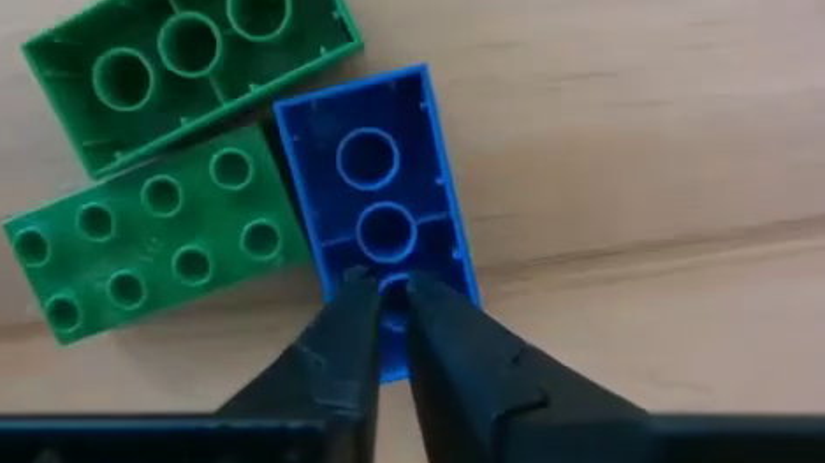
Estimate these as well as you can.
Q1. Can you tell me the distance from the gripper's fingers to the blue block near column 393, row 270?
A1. 0.5 centimetres

